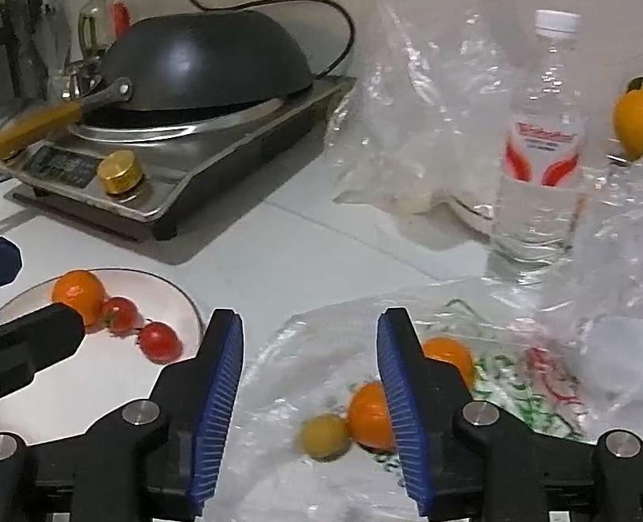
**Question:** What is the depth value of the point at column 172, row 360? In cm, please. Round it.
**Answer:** 31 cm.

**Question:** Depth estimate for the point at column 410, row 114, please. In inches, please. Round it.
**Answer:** 14 in.

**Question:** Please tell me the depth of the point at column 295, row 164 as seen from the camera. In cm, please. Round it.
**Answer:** 61 cm.

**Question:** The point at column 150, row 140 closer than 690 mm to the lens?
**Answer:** Yep.

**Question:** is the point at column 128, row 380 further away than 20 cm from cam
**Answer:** Yep.

